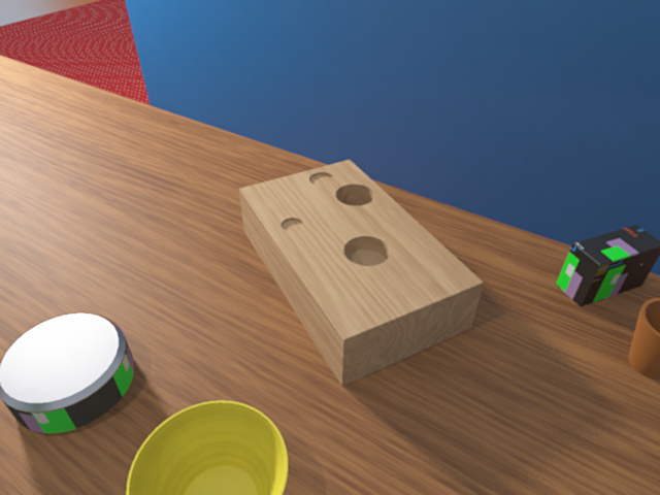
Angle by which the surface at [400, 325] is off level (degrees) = 90
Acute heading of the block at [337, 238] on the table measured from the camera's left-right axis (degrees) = 62
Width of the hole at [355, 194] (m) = 0.04
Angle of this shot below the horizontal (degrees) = 40
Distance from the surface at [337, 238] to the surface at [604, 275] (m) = 0.23
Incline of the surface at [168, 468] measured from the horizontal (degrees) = 62
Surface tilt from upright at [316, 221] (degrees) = 90
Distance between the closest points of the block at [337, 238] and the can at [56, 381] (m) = 0.13
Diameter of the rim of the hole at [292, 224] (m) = 0.02
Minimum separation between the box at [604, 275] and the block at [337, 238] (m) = 0.10
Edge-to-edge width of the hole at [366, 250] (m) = 0.04
